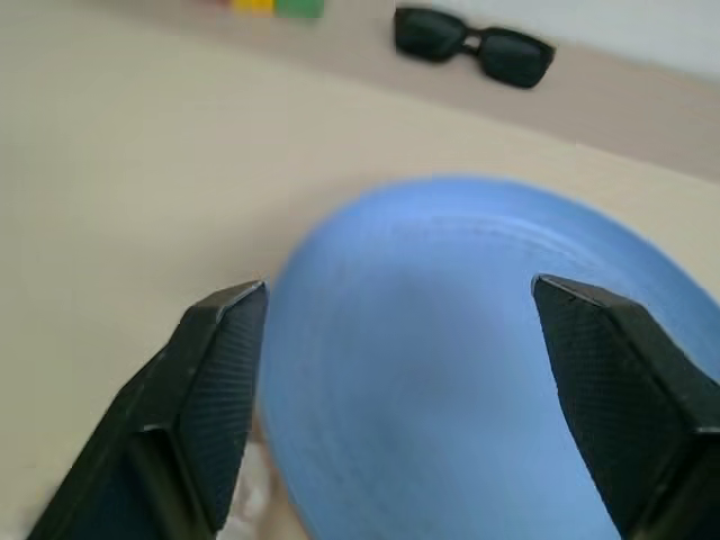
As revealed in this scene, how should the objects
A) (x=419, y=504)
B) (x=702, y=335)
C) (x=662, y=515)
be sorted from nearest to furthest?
(x=662, y=515)
(x=419, y=504)
(x=702, y=335)

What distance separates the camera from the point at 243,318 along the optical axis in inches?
3.30

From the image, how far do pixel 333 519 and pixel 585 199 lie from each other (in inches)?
9.95

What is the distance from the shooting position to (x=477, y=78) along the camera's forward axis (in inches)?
15.36

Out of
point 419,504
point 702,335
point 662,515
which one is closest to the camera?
point 662,515

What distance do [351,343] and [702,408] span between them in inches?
5.22

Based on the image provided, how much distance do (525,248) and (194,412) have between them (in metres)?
0.209

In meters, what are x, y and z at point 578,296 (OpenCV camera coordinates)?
(0.042, 0.005, 0.083)

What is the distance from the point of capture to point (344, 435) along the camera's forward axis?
155mm

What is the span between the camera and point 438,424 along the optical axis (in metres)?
0.166

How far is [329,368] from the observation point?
0.170 metres

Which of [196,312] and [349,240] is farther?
[349,240]

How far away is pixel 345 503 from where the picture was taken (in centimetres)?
14.0

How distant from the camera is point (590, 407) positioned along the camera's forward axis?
0.078 metres

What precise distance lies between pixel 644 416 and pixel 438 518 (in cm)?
10.3

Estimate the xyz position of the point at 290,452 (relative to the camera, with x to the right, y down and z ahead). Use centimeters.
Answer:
(-2.1, 5.9, 14.3)

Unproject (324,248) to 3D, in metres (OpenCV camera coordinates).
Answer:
(-0.014, -0.010, 0.199)

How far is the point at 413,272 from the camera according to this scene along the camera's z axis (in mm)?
215

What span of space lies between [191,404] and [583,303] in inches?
2.68

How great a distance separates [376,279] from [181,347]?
142mm

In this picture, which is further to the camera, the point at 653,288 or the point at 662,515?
the point at 653,288

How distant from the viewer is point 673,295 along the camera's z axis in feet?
0.693

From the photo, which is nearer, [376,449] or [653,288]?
[376,449]
